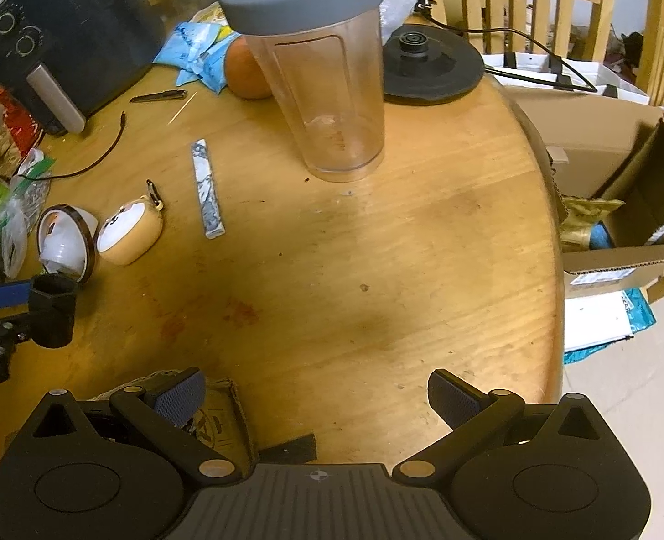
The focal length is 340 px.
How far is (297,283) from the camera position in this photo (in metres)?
0.254

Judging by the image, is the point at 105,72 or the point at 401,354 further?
the point at 105,72

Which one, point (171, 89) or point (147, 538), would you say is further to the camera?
point (171, 89)

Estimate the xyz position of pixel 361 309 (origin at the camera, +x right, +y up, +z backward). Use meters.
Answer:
(0.021, -0.028, -0.239)

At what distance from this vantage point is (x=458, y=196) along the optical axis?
0.847 feet

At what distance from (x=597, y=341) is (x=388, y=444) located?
0.491 m

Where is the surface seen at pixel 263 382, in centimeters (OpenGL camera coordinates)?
(-4.8, -8.0, -23.2)

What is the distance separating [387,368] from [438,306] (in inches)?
2.18

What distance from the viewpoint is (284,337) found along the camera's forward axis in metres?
0.241

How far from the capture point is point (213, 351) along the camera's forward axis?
24.6 centimetres

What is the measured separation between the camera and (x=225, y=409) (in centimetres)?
20.3

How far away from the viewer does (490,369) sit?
0.686 feet

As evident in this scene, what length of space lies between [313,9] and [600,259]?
1.138 ft

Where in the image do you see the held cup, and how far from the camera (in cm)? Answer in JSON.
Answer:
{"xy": [53, 310], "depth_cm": 17.8}

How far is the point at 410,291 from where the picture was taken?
0.238m

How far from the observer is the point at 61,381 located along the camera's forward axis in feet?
0.854

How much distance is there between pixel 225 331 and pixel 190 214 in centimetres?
12.0

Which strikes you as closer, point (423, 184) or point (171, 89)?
point (423, 184)
